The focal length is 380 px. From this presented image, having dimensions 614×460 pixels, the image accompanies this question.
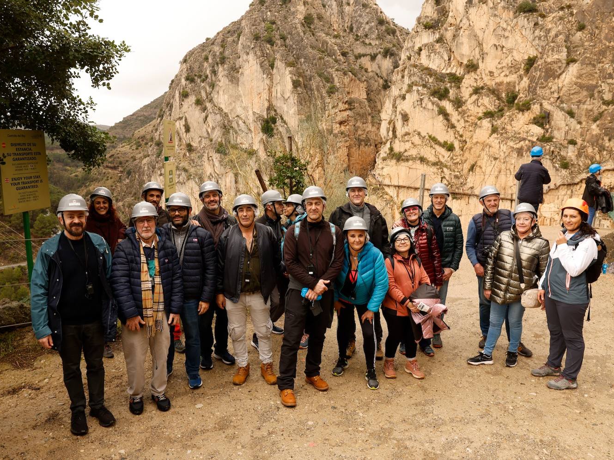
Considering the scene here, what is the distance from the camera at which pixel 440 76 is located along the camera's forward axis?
3138 cm

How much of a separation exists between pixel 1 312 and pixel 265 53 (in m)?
60.0

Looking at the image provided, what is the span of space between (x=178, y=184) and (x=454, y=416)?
219 feet

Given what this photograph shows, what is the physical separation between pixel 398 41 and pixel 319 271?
61.9 meters

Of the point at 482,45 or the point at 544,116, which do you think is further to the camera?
the point at 482,45

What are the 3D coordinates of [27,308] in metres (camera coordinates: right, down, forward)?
(-4.31, 1.22, 5.81)

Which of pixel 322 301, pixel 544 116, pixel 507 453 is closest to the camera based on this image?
pixel 507 453

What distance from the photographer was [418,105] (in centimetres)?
3155

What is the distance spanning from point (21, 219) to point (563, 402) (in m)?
22.9

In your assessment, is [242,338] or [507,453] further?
[242,338]

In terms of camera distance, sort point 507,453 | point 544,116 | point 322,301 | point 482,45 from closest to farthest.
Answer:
point 507,453
point 322,301
point 544,116
point 482,45

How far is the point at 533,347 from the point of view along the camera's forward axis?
5354mm

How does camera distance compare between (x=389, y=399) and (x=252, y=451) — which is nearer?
(x=252, y=451)

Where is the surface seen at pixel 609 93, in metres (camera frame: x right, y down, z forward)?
(18.10, -8.18, 22.60)

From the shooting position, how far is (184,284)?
13.4ft

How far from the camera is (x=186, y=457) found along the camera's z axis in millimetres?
3258

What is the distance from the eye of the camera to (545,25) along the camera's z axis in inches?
1025

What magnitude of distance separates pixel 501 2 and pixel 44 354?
114 feet

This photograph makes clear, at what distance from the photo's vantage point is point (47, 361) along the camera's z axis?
5091 mm

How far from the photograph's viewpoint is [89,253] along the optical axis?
11.6ft

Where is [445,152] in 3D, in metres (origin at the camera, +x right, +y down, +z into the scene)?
(11.02, -6.23, 30.11)

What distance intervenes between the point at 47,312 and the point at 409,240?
12.1 ft

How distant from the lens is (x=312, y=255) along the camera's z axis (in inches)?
157
